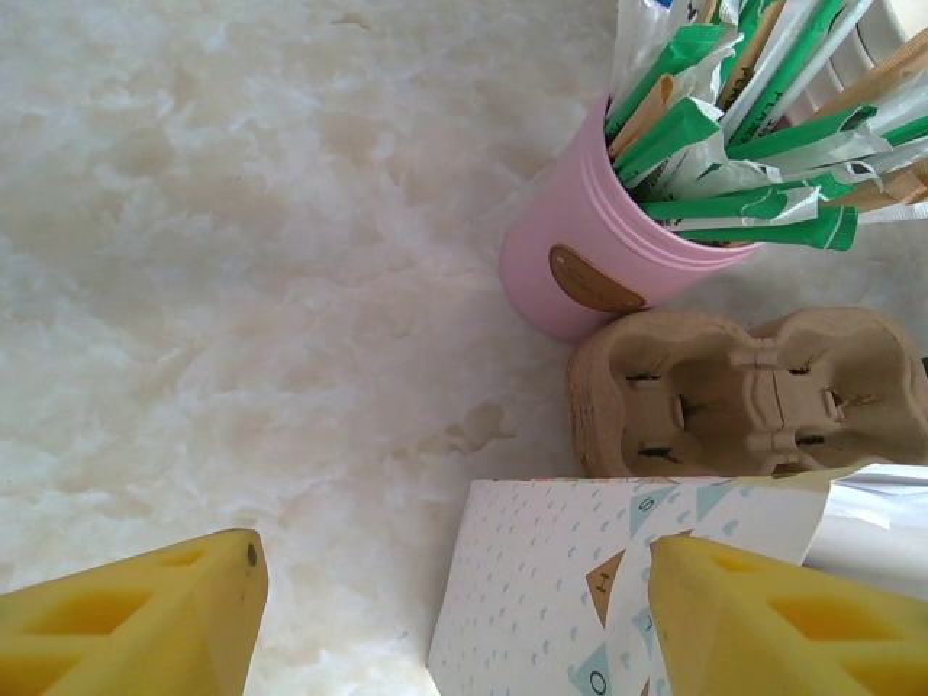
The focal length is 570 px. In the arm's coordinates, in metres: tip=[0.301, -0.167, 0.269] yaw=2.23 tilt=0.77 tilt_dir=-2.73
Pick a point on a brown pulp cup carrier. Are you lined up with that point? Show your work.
Brown pulp cup carrier: at (677, 392)
Where the gripper would land if it went straight down: (358, 530)
Offset right in the picture ~ 0.187 m
Offset up in the picture ~ 0.081 m
Picture right, in the arm's axes = (cos(yaw), sin(yaw)) = (cos(2.23), sin(2.23)) = (-0.612, 0.790)
Picture up, in the arm's axes = (-sin(yaw), cos(yaw)) = (-0.790, -0.612)
Move = offset right * picture right + offset up * picture up = 0.187 * (-0.612, 0.790) + 0.081 * (-0.790, -0.612) = (-0.178, 0.098) m
Goal = tip + move = (0.301, -0.167) + (-0.178, 0.098) = (0.123, -0.069) m
Length of the move = sqrt((-0.178)**2 + 0.098**2) = 0.203 m
Lined up (within 0.02 m)? 0.203 >= 0.02, so no
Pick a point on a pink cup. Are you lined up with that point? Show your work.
Pink cup: at (585, 260)
Where the gripper would land if it went straight down: (358, 530)
Offset right in the picture ~ 0.101 m
Offset up in the picture ~ 0.133 m
Picture right, in the arm's axes = (cos(yaw), sin(yaw)) = (cos(2.23), sin(2.23)) = (-0.612, 0.790)
Picture up, in the arm's axes = (-sin(yaw), cos(yaw)) = (-0.790, -0.612)
Move = offset right * picture right + offset up * picture up = 0.101 * (-0.612, 0.790) + 0.133 * (-0.790, -0.612) = (-0.167, -0.002) m
Goal = tip + move = (0.301, -0.167) + (-0.167, -0.002) = (0.134, -0.169) m
Length of the move = sqrt((-0.167)**2 + (-0.002)**2) = 0.167 m
Lined up (within 0.02 m)? 0.167 >= 0.02, so no
